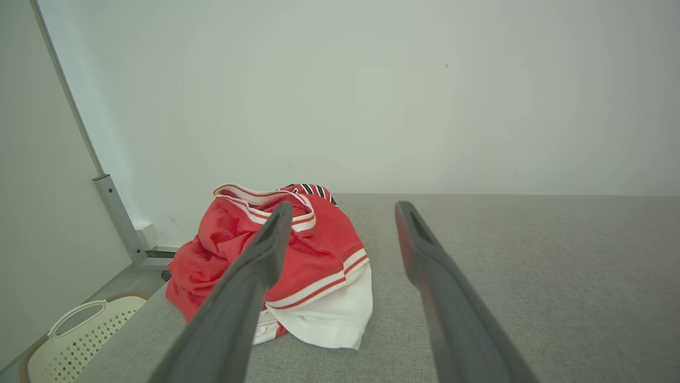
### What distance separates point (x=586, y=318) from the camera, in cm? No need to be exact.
~24 cm

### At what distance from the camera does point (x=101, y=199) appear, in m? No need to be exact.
~0.78 m

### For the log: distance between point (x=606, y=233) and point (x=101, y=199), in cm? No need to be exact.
~121 cm

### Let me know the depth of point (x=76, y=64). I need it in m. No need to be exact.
~0.69 m

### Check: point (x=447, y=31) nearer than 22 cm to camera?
no

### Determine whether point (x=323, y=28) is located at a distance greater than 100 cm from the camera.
no

